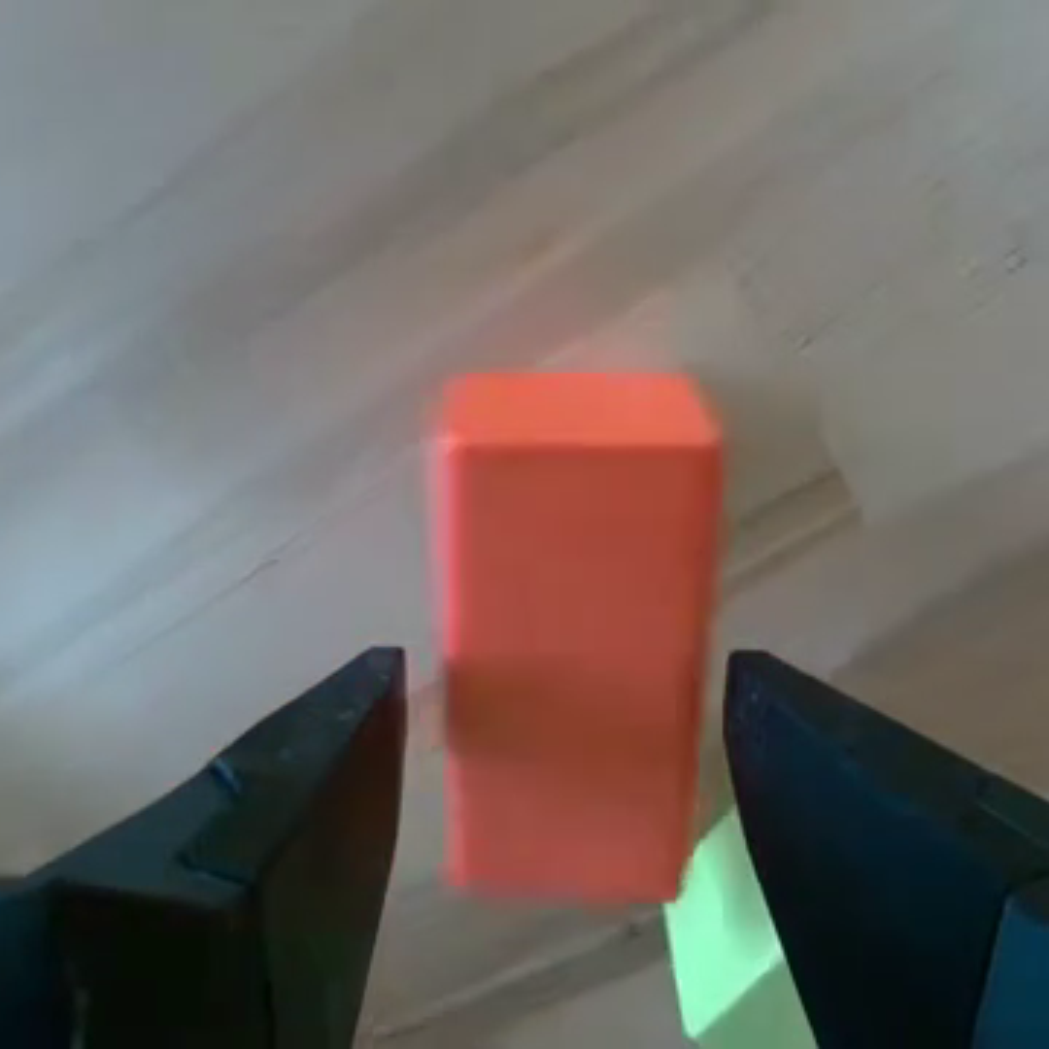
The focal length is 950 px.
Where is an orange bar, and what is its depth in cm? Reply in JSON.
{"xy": [578, 485], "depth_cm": 9.5}
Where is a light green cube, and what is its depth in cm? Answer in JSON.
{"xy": [738, 1003], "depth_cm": 12.4}
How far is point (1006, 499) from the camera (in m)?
0.125
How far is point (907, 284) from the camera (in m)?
0.114
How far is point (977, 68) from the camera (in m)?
0.105
